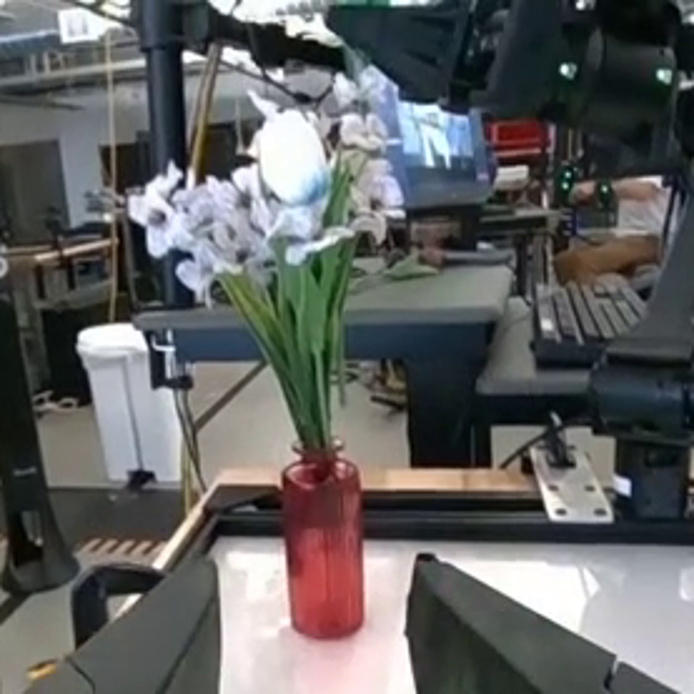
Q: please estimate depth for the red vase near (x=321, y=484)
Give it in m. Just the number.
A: 0.520
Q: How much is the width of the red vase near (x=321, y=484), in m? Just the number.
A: 0.050
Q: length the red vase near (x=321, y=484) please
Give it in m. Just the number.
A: 0.126
